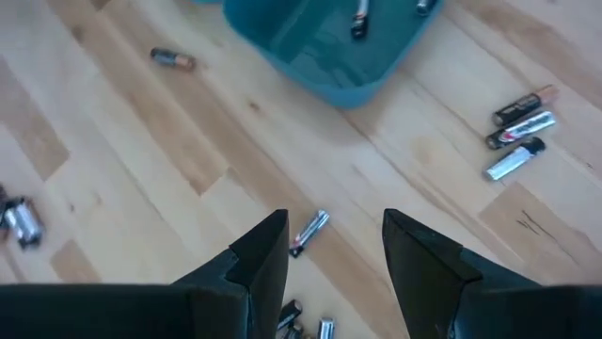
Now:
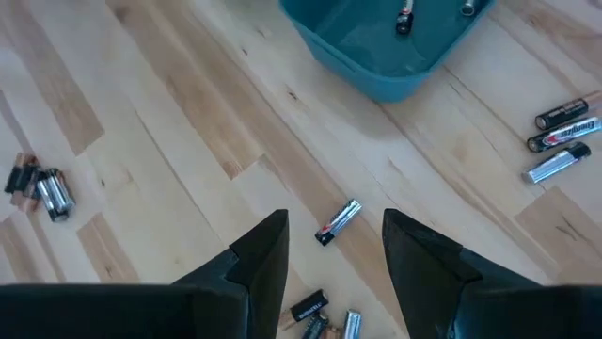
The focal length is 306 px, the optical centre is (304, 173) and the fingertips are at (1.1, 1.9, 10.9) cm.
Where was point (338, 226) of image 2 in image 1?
[308, 238]
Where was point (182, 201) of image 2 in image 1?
[153, 220]
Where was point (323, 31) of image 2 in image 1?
[277, 44]
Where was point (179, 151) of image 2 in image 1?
[145, 170]
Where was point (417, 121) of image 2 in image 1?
[378, 124]
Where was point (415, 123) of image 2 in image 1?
[376, 127]
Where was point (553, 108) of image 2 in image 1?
[508, 105]
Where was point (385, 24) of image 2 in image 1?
[341, 28]
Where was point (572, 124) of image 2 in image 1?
[527, 120]
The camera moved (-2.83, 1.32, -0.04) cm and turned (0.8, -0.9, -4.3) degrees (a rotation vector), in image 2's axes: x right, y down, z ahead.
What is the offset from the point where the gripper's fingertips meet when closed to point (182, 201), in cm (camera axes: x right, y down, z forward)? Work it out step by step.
In image 1: (153, 220)
Lens distortion: small
Without the rotation = (153, 220) rotated by (-0.8, 0.9, 4.3) degrees = (155, 213)
Disparity in x = 155 - 182 = -27 px
Pixels from centre = 155 - 304 = -149 px
Depth = (focal length × move right - pixels from centre × move ahead) / disparity = (306 × (-2.83) - (-149) × (-0.04)) / (-27) = (-865.98 - 5.96) / (-27) = -871.94 / (-27) = 32.3 cm
Right of the camera = (x - centre x) × depth / focal length = (182 - 304) × 32.3 / 306 = -12.9 cm
Down from the camera = (y - centre y) × depth / focal length = (201 - 173) × 32.3 / 306 = 3.0 cm
From the fingertips = (right, down, depth) - fingertips = (-12.9, 3.0, 32.3) - (1.1, 1.9, 10.9) = (-14.0, 1.1, 21.4) cm
Is that point where the fingertips would close? no
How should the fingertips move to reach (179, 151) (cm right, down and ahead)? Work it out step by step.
In image 1: (145, 170)
Lens distortion: small
Without the rotation = (145, 170) rotated by (-0.8, 0.9, 4.3) degrees = (152, 163)
Disparity in x = 152 - 179 = -27 px
Pixels from centre = 152 - 304 = -152 px
Depth = (focal length × move right - pixels from centre × move ahead) / disparity = (306 × (-2.83) - (-152) × (-0.04)) / (-27) = (-865.98 - 6.08) / (-27) = -872.06 / (-27) = 32.3 cm
Right of the camera = (x - centre x) × depth / focal length = (179 - 304) × 32.3 / 306 = -13.2 cm
Down from the camera = (y - centre y) × depth / focal length = (151 - 173) × 32.3 / 306 = -2.3 cm
From the fingertips = (right, down, depth) - fingertips = (-13.2, -2.3, 32.3) - (1.1, 1.9, 10.9) = (-14.3, -4.2, 21.4) cm
Is that point where the fingertips would close? no
